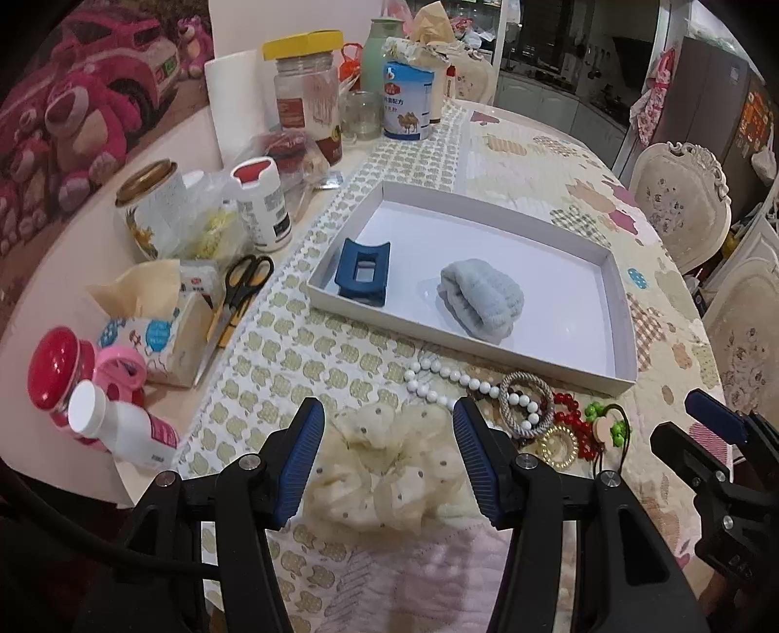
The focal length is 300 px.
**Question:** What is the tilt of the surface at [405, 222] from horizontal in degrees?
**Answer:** 1°.

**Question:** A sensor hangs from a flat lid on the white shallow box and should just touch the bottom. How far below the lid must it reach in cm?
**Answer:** 2.9 centimetres.

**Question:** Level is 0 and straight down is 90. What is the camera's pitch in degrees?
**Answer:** 55°.

